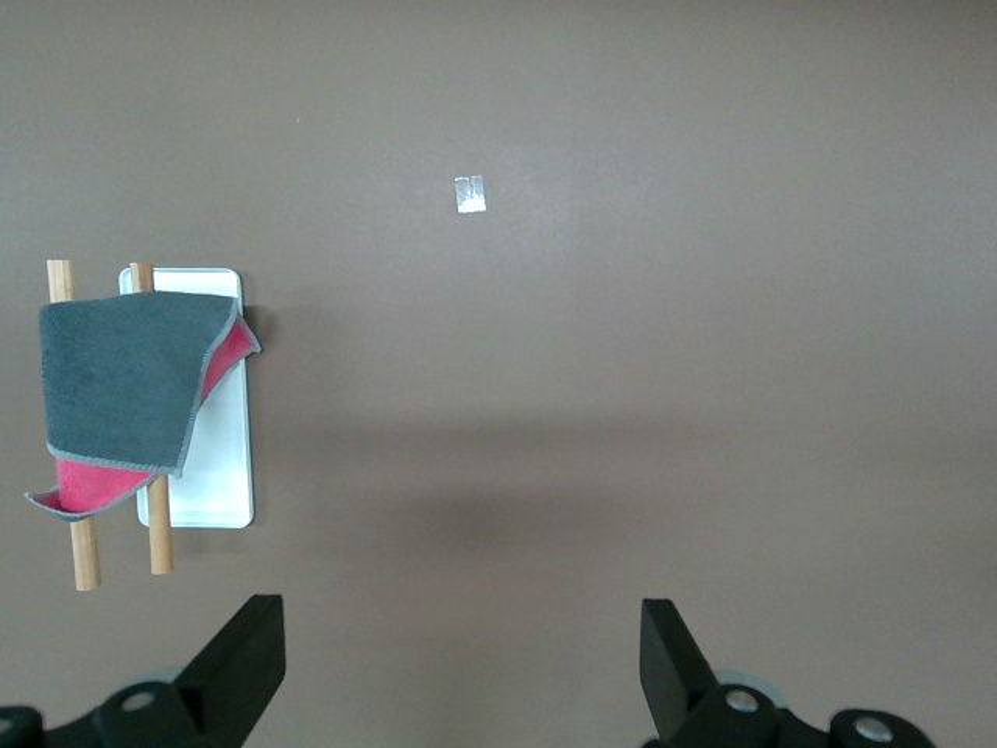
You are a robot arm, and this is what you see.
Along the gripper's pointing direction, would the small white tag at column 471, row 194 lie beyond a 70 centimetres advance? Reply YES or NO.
NO

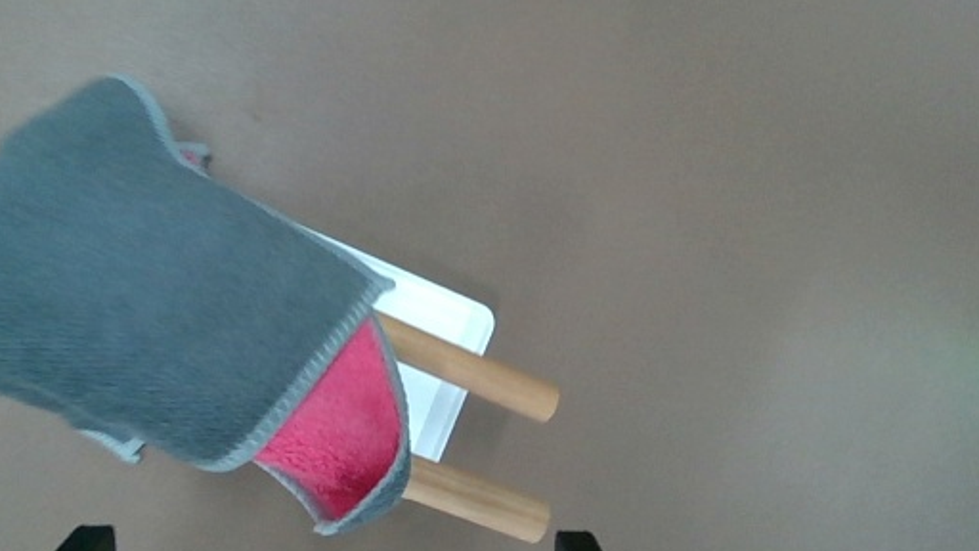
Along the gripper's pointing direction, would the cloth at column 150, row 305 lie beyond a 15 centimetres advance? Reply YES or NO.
NO

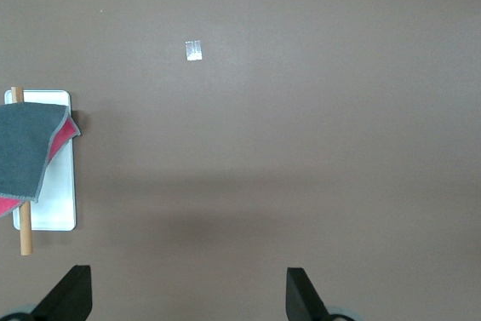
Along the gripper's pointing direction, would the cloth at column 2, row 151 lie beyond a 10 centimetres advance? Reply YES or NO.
YES

